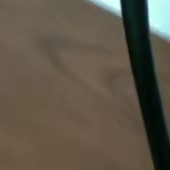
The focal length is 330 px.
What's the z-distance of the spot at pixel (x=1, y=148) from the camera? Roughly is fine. Maybe 37 cm.
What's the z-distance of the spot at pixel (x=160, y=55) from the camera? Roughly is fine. Maybe 46 cm.
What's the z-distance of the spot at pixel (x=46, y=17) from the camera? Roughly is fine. Maybe 48 cm.
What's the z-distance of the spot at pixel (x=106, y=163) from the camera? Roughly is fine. Maybe 37 cm.
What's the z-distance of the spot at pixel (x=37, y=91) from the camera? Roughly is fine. Maybe 41 cm.
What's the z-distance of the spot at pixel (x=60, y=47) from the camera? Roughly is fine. Maybe 45 cm.
